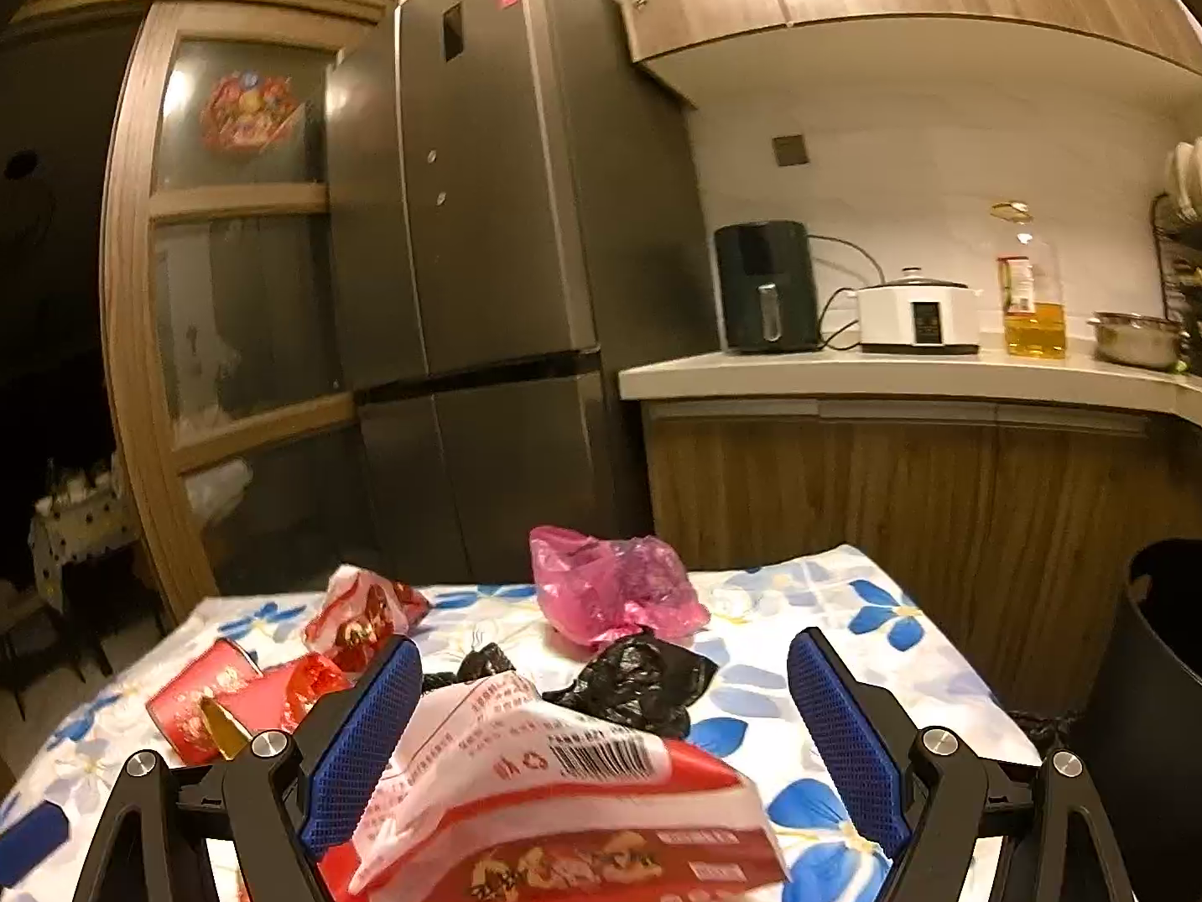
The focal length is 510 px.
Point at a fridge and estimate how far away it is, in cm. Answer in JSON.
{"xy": [519, 244], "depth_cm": 76.6}
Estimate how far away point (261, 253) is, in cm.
97.7
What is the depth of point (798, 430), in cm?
77.2
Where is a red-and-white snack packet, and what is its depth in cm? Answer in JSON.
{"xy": [510, 808], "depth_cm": 13.7}
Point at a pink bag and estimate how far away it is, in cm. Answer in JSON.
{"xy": [599, 592], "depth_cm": 32.4}
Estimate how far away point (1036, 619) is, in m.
0.621
